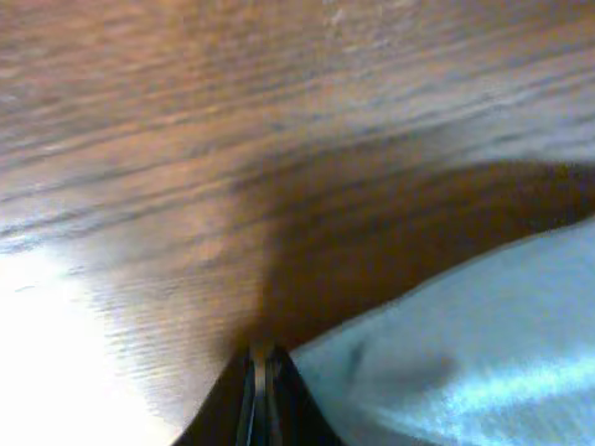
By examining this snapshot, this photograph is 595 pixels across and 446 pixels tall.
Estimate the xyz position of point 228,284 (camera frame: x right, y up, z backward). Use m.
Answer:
(-0.017, -0.015, -0.095)

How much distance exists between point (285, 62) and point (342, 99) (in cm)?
1.4

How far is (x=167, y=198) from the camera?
0.083 metres

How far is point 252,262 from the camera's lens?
0.308 ft

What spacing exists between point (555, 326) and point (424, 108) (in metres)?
0.067

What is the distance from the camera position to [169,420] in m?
0.109

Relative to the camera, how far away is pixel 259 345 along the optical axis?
0.343 feet

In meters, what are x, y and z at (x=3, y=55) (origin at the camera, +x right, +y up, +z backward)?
(-0.052, 0.030, -0.066)

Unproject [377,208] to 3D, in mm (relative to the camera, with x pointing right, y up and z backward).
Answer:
(18, 3, -95)

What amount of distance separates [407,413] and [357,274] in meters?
0.040

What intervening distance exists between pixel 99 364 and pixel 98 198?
4.5 cm

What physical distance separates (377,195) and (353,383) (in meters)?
0.050

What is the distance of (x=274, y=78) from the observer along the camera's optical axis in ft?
0.256

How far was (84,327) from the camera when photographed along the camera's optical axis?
0.300 ft

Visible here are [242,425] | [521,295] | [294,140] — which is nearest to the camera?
[242,425]

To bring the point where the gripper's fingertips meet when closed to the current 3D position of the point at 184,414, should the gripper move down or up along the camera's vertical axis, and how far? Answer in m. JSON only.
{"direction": "down", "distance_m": 0.020}

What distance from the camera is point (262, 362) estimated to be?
4.19 inches

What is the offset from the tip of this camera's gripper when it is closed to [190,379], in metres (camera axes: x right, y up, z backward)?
(-0.020, -0.008, -0.010)

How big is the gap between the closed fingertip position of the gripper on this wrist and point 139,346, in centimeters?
3.1

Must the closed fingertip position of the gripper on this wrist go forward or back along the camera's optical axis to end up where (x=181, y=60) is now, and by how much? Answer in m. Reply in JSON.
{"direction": "back", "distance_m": 0.022}

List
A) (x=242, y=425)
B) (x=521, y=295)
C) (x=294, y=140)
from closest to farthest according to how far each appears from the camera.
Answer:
(x=242, y=425) < (x=294, y=140) < (x=521, y=295)

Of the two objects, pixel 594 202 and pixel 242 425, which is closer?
pixel 242 425

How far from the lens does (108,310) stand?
9.1 centimetres

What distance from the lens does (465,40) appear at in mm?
84

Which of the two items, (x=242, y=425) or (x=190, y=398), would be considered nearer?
(x=242, y=425)

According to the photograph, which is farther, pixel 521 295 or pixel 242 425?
pixel 521 295

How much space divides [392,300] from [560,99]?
0.060 metres
